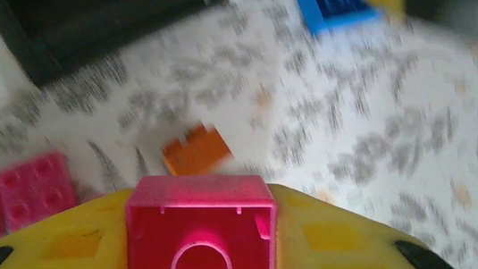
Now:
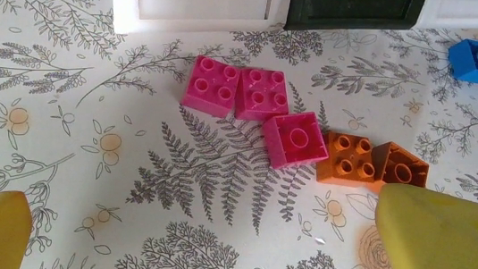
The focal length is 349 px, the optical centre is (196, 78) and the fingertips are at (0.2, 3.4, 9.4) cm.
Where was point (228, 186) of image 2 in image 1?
out of view
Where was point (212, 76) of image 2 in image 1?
out of view
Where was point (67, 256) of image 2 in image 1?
out of view
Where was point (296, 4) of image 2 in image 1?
[25, 62]
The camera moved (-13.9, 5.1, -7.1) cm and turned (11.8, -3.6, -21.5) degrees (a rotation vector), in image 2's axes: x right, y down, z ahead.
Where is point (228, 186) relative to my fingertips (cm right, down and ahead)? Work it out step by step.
Same point in image 1: out of view, so can't triangulate
Estimated depth ≈ 22.4 cm
Right of the camera = (x - centre x) * depth / focal length = (228 - 196) * 22.4 / 349 = 2.1 cm
Down from the camera = (y - centre y) * depth / focal length = (186 - 78) * 22.4 / 349 = 6.9 cm
From the fingertips = (right, down, depth) - fingertips = (2.1, 6.9, 22.4) - (0.2, 3.4, 9.4) = (1.9, 3.5, 13.0) cm
If I closed now, would that point be between the fingertips? no
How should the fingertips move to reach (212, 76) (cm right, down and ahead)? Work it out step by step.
Same point in image 1: out of view, so can't triangulate
Estimated depth ≈ 23.2 cm
Right of the camera = (x - centre x) * depth / focal length = (212 - 196) * 23.2 / 349 = 1.1 cm
Down from the camera = (y - centre y) * depth / focal length = (76 - 78) * 23.2 / 349 = -0.1 cm
From the fingertips = (right, down, depth) - fingertips = (1.1, -0.1, 23.2) - (0.2, 3.4, 9.4) = (0.9, -3.5, 13.8) cm
If I closed now, would that point be between the fingertips? no
